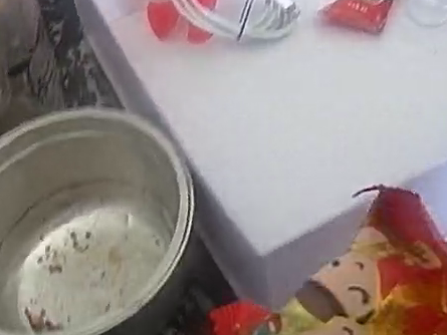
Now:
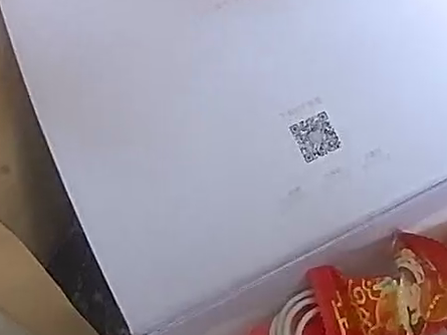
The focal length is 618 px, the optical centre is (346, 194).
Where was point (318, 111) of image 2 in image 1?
out of view
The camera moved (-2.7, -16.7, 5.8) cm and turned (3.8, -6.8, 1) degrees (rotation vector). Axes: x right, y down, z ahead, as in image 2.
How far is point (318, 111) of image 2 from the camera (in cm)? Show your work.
Match in image 1: out of view, so can't triangulate
Depth by eye ≈ 28.2 cm
